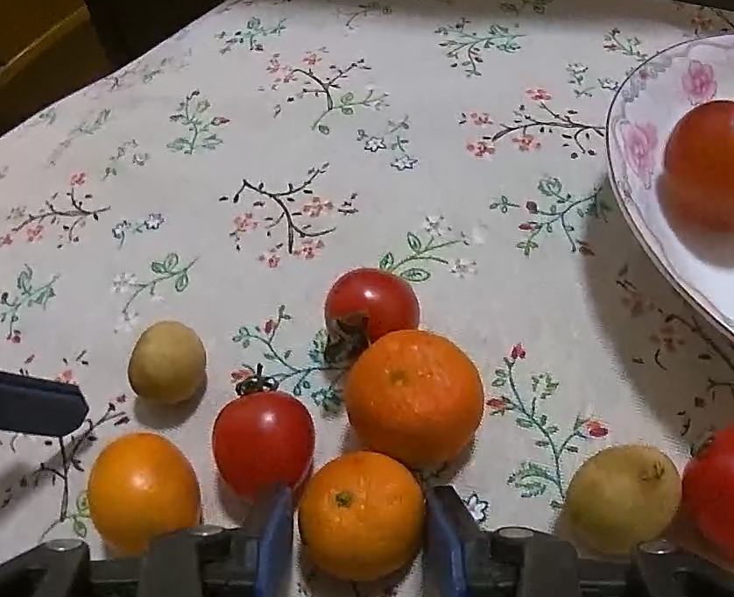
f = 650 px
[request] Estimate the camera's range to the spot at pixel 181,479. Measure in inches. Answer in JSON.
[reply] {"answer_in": 6.3}
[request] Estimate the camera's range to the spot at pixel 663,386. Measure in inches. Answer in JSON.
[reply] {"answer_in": 6.8}
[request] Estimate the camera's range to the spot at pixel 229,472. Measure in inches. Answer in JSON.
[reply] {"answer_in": 6.4}
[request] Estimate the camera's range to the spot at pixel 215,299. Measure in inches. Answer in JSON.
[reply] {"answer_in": 8.9}
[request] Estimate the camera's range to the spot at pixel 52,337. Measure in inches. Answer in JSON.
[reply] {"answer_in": 8.9}
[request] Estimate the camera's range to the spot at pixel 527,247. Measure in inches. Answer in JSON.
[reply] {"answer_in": 8.5}
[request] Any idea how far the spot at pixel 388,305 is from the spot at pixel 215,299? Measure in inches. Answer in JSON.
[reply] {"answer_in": 2.9}
